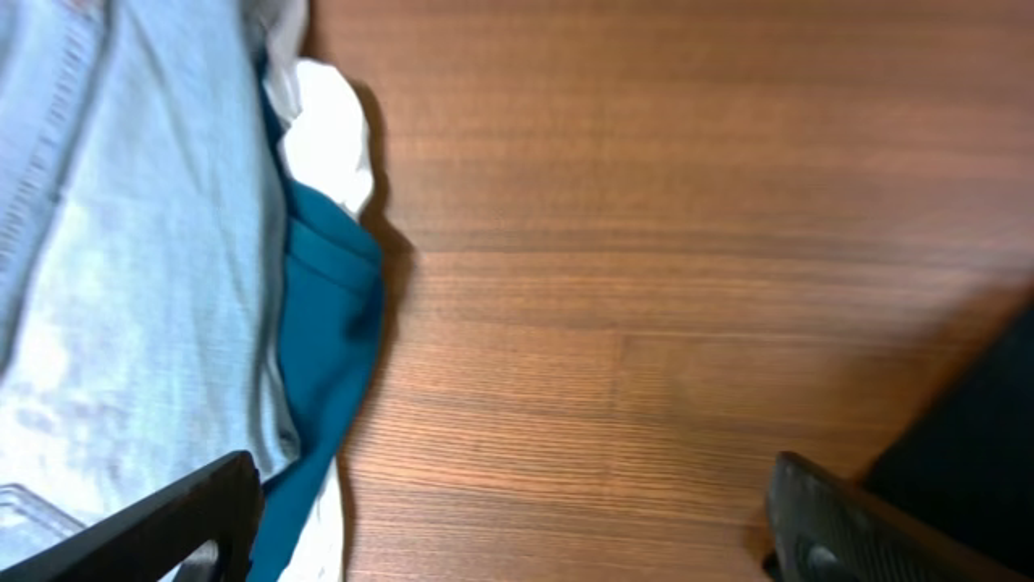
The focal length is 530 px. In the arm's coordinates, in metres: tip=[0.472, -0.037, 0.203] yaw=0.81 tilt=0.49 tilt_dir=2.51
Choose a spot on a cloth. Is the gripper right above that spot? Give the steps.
Cloth: at (141, 388)
Going straight down, the gripper lands at: (540, 360)
Offset right in the image ≈ -0.217 m
Offset up in the image ≈ -0.016 m
Image right, in the arm's axes = (cos(yaw), sin(yaw)) = (cos(0.81), sin(0.81)) = (0.689, 0.724)
Image up, in the arm's axes = (-sin(yaw), cos(yaw)) = (-0.724, 0.689)
Move = offset right × image right + offset up × image up = -0.217 × (0.689, 0.724) + (-0.016) × (-0.724, 0.689) = (-0.138, -0.168) m
Target = tip + move = (0.472, -0.037) + (-0.138, -0.168) = (0.334, -0.205) m
Distance to move = √((-0.138)² + (-0.168)²) = 0.217 m
Lined up (within 0.02 m)? 0.217 ≥ 0.02, so no
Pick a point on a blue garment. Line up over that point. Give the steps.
Blue garment: at (332, 261)
Going straight down, the gripper lands at: (540, 360)
Offset right in the image ≈ -0.107 m
Offset up in the image ≈ 0.054 m
Image right, in the arm's axes = (cos(yaw), sin(yaw)) = (cos(0.81), sin(0.81)) = (0.689, 0.724)
Image up, in the arm's axes = (-sin(yaw), cos(yaw)) = (-0.724, 0.689)
Move = offset right × image right + offset up × image up = -0.107 × (0.689, 0.724) + 0.054 × (-0.724, 0.689) = (-0.113, -0.040) m
Target = tip + move = (0.472, -0.037) + (-0.113, -0.040) = (0.359, -0.077) m
Distance to move = √((-0.113)² + (-0.040)²) = 0.120 m
Lined up already (within 0.02 m)? 0.120 ≥ 0.02, so no
